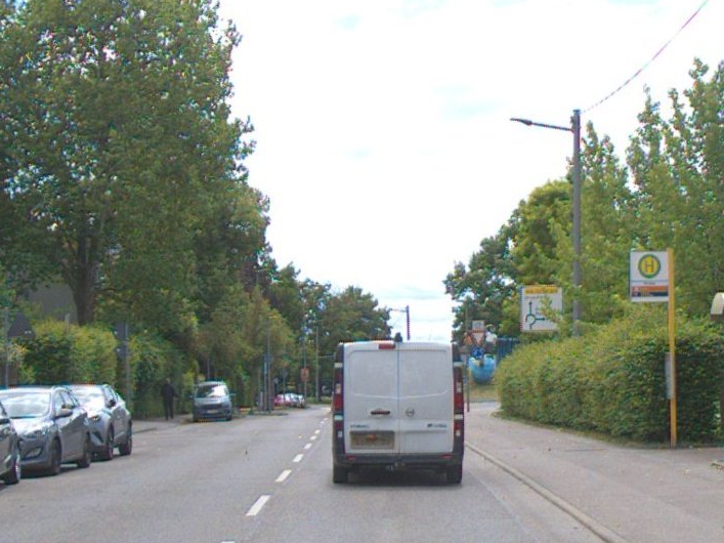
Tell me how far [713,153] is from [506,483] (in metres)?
14.0

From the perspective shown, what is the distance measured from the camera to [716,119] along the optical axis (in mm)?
35343

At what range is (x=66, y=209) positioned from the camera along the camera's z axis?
78.8 m

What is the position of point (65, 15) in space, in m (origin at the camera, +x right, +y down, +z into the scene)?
(-13.93, -11.45, 79.48)

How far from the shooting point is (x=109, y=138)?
80.5 meters

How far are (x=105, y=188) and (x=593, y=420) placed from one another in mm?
41831

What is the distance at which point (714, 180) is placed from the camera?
1406 inches

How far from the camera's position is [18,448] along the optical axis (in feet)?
85.7

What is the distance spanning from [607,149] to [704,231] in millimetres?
16914

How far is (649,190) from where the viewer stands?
43.9 metres

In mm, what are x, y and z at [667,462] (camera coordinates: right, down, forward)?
(4738, 2829, 25379)

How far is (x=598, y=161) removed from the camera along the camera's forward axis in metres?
52.9

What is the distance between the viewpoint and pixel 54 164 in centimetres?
7837

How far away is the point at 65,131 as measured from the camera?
261ft

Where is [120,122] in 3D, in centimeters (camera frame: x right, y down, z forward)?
(-1130, -663, 7877)

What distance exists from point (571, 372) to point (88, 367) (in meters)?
18.1

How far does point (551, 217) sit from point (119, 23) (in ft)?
83.8
